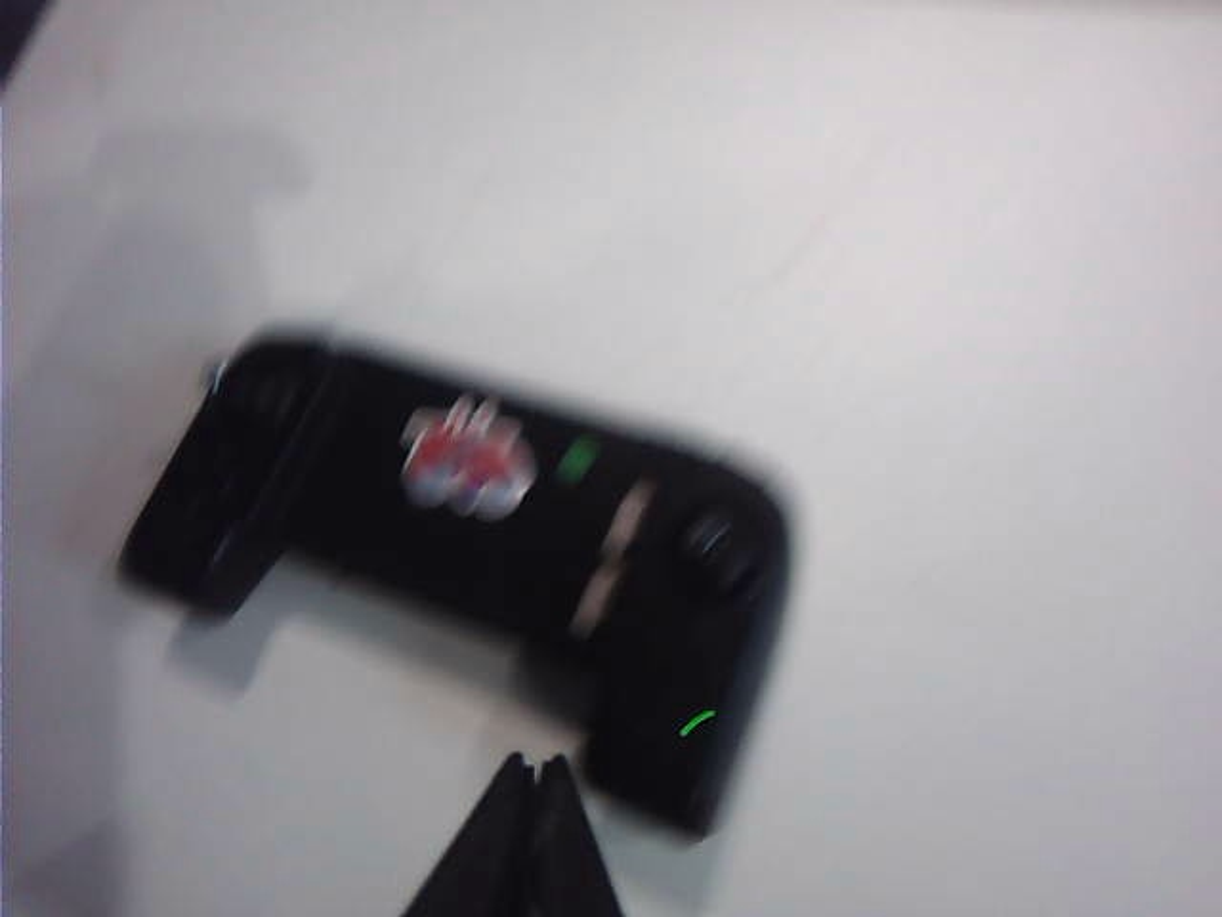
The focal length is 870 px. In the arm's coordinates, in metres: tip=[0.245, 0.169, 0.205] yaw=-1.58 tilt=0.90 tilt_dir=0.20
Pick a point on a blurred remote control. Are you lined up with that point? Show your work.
Blurred remote control: at (480, 518)
Where the gripper would land if it went straight down: (734, 770)
Error right in the image ≈ -0.081 m
Error up in the image ≈ 0.074 m
Image right, in the arm's axes = (cos(yaw), sin(yaw)) = (cos(-1.58), sin(-1.58)) = (-0.009, -1.000)
Image up, in the arm's axes = (-sin(yaw), cos(yaw)) = (1.000, -0.009)
Move = error right × image right + error up × image up = -0.081 × (-0.009, -1.000) + 0.074 × (1.000, -0.009) = (0.075, 0.080) m
New position = tip + move = (0.245, 0.169) + (0.075, 0.080) = (0.320, 0.249) m
Length of the move = √(0.075² + 0.080²) = 0.110 m
Lined up (within 0.02 m)? 0.110 ≥ 0.02, so no
